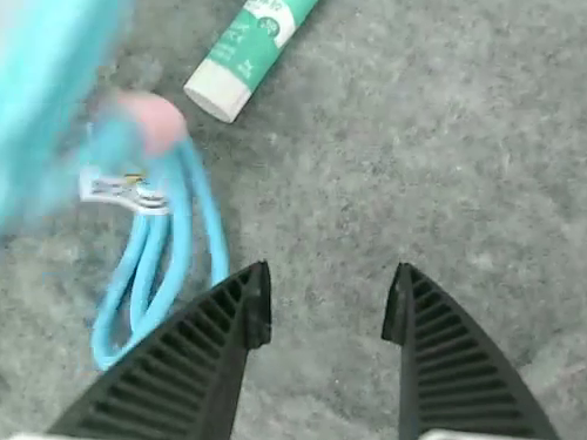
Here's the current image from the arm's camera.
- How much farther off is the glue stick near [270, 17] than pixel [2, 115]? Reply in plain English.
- The glue stick near [270, 17] is 76 mm farther back.
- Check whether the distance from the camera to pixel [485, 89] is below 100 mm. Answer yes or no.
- No.
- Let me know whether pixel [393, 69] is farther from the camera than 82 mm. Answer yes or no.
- Yes.
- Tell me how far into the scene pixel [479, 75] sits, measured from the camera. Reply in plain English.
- Looks like 193 mm.
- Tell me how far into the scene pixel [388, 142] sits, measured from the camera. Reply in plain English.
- Somewhere near 189 mm.
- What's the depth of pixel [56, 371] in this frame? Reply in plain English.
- It's 179 mm away.
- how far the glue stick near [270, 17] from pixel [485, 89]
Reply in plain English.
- Approximately 83 mm.
